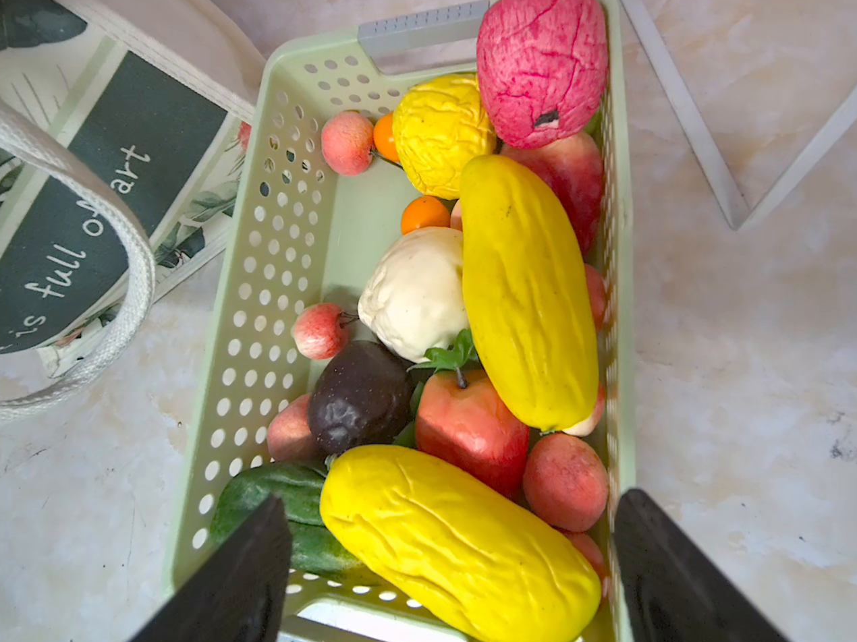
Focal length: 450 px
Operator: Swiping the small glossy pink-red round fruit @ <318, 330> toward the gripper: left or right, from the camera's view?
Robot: Right
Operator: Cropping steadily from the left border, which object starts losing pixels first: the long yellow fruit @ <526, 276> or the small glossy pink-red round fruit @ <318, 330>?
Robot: The small glossy pink-red round fruit
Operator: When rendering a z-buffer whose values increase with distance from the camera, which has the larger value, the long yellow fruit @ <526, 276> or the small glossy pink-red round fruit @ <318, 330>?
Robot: The small glossy pink-red round fruit
